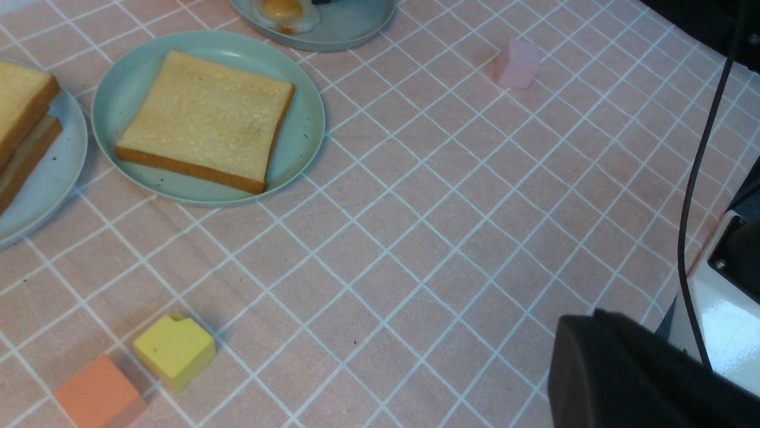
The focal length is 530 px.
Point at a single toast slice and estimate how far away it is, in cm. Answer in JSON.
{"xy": [205, 121], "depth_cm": 46.5}
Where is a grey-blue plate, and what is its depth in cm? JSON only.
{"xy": [57, 172], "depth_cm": 42.9}
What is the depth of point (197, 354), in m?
0.358
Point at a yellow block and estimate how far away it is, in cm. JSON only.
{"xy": [174, 352], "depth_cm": 35.1}
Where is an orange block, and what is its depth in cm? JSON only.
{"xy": [98, 395], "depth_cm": 32.8}
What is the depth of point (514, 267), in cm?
52.2
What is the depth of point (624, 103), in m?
0.694
